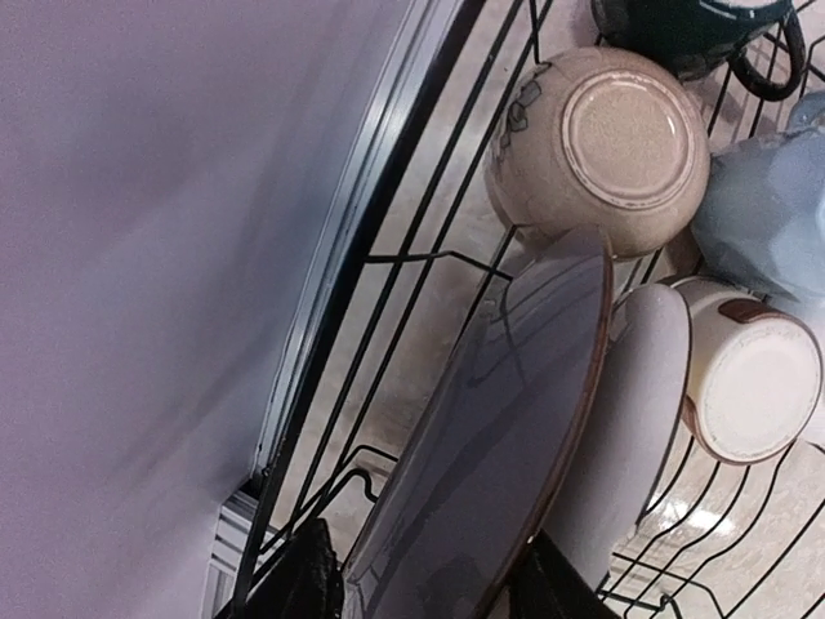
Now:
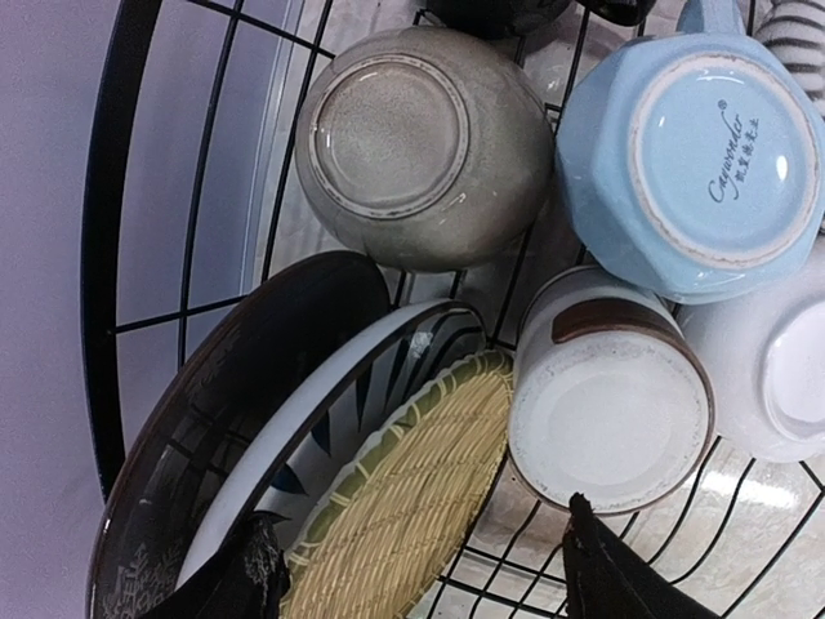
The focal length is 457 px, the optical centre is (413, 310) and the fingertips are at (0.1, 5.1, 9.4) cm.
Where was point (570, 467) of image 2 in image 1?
[734, 422]
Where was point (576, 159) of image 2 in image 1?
[791, 200]
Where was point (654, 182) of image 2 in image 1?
out of view
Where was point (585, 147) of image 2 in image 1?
[803, 194]
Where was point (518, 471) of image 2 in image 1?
[699, 425]
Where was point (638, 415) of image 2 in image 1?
[783, 382]
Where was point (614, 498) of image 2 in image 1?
[755, 448]
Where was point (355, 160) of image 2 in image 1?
[599, 151]
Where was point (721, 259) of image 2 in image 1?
out of view
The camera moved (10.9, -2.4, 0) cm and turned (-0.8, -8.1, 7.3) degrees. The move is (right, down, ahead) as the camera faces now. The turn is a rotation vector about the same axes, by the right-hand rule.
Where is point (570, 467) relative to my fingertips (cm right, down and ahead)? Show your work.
In image 1: (734, 422)
Lens distortion: too large to triangulate
Depth ~ 13.2 cm
Right of the camera ~ 4.9 cm
Down from the camera ~ 4.9 cm
Offset = (right, down, depth) - fingertips = (4.9, 4.9, 13.2) - (0.1, 5.1, 9.4) = (4.8, -0.2, 3.8) cm
Is that point where the fingertips would close? no
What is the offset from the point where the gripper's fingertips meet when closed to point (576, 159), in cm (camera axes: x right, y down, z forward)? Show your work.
In image 1: (791, 200)
Lens distortion: too large to triangulate
Depth ~ 10.1 cm
Right of the camera ~ 3.9 cm
Down from the camera ~ -3.6 cm
Offset = (right, down, depth) - fingertips = (3.9, -3.6, 10.1) - (0.1, 5.1, 9.4) = (3.8, -8.7, 0.7) cm
Is that point where the fingertips would close? no
